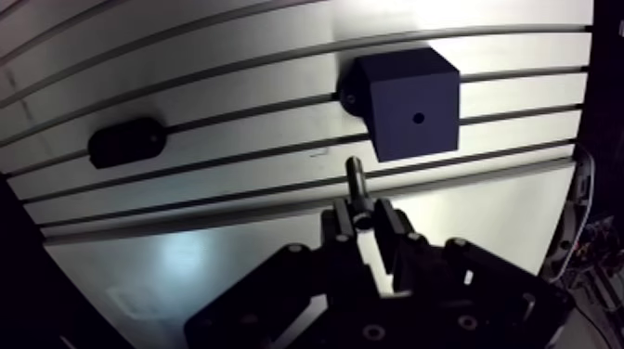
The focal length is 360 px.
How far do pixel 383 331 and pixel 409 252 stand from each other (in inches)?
1.99

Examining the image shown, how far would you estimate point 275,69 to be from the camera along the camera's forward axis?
1.062 ft

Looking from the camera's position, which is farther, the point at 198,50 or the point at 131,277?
the point at 131,277

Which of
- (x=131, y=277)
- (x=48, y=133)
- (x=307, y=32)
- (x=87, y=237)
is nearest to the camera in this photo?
(x=307, y=32)

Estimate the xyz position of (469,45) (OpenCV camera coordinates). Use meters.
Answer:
(0.167, -0.130, 0.302)

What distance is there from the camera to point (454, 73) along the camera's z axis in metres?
0.252

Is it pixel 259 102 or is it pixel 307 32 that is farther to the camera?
pixel 259 102

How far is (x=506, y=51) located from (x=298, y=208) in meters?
0.293

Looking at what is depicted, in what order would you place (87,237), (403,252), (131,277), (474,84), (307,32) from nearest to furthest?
(403,252)
(307,32)
(474,84)
(87,237)
(131,277)

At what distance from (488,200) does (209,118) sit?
0.348 metres

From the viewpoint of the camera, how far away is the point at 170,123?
35.7 centimetres

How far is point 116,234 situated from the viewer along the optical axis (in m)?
0.446

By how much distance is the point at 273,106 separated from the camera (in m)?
0.353

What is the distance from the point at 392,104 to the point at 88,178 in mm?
371

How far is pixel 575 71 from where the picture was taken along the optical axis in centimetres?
30.9

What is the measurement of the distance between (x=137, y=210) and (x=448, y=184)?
393 mm

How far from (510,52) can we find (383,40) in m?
0.138

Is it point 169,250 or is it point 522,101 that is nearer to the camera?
point 522,101

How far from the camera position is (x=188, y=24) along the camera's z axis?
0.301 meters

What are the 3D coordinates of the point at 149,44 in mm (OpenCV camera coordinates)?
(-144, -130, 306)

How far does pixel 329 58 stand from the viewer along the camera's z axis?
1.043ft

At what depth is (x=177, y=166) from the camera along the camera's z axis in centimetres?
39.6

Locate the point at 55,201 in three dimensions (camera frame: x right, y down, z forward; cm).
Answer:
(-35.0, 3.4, 42.5)
